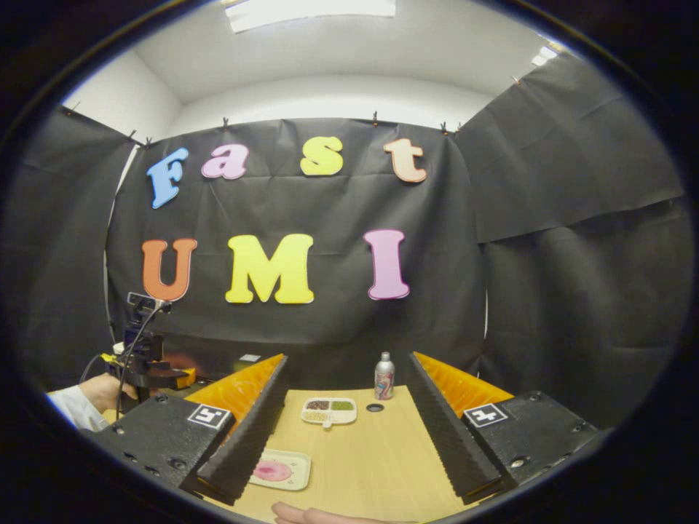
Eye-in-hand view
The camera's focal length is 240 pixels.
Estimate depth: the bottle at pixel 384,375. Measure in cm.

65.8 centimetres.

If I'm looking through this camera, how far away is the surface at 243,156? Measure in cm.

92.5 centimetres.

how far is it the surface at 300,290 to the bottle at pixel 384,375
Measure in cm.

47.0 centimetres.

What's the distance to the surface at 300,290 from the camera position? Measure in cm.

88.3 centimetres.

At what distance from the camera does the surface at 230,179 appear? Measure in cm.

91.1 centimetres.

Please tell me the depth of the surface at 389,338 as seen from the camera. Measure in cm.

90.3 centimetres.

From where this photo was taken, how far away is the surface at 477,371? Measure in cm.

92.5 centimetres.

distance from the surface at 389,338 to the surface at 243,156? Measure in cm.

113.1 centimetres.

